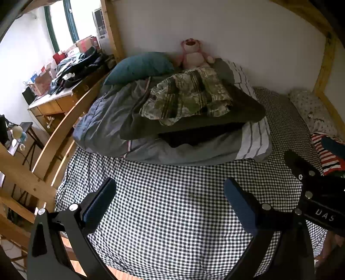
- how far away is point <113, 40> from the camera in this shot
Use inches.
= 48.3
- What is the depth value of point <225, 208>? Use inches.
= 18.8
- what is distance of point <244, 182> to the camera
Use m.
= 0.535
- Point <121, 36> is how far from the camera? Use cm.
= 127.2
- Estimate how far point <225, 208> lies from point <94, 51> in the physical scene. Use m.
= 2.176
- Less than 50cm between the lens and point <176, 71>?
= No
